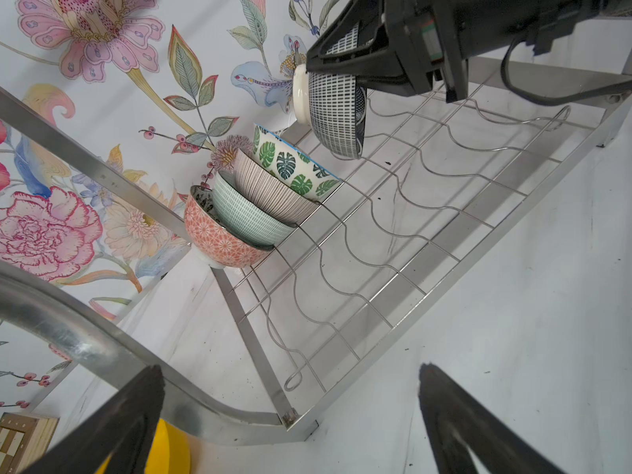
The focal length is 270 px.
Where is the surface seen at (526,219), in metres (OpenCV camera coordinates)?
(0.197, -0.016, 0.272)

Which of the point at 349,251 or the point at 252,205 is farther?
the point at 349,251

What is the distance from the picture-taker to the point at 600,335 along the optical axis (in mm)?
217

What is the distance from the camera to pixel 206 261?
0.981ft

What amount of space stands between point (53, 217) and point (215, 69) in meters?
0.321

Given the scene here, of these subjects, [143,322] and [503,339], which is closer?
[503,339]

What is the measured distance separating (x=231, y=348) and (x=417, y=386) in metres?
0.214

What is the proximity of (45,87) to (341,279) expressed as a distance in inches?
16.73

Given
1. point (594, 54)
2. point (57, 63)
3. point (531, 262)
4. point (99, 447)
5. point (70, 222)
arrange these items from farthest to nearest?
point (70, 222) > point (594, 54) > point (57, 63) > point (531, 262) > point (99, 447)

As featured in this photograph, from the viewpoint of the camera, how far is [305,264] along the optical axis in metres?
0.347

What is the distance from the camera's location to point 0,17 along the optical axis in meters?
0.249

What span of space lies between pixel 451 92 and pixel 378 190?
0.171m

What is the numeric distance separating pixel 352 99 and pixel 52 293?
0.211 m

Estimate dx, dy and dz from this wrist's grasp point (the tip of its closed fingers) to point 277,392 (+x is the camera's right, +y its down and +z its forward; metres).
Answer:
(-0.024, 0.075, 0.133)

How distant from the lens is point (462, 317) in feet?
0.834

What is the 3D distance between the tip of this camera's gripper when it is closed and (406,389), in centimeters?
19.0

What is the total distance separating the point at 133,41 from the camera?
0.323 m

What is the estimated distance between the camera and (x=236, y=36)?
0.393 m

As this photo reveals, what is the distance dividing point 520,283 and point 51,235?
23.43 inches

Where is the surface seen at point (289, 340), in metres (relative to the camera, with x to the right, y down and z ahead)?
(-0.032, 0.111, 0.307)

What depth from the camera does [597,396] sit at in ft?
0.668

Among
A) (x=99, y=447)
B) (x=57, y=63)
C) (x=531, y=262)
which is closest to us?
(x=99, y=447)

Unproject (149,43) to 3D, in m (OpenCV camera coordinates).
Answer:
(-0.226, -0.245, 0.335)

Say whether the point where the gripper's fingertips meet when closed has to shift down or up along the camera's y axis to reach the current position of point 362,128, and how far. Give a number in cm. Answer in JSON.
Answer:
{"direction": "up", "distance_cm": 13.5}

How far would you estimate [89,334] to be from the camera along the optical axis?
11.9 centimetres

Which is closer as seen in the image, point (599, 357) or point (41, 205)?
point (599, 357)

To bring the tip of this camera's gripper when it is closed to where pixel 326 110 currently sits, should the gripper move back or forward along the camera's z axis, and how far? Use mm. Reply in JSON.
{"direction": "forward", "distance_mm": 120}
